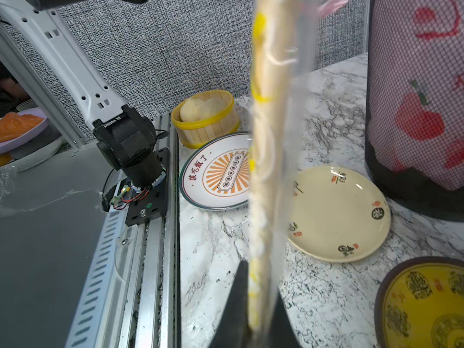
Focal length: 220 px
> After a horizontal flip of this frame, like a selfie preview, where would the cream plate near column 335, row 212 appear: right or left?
left
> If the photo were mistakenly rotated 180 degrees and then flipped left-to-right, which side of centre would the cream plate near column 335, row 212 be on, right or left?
right
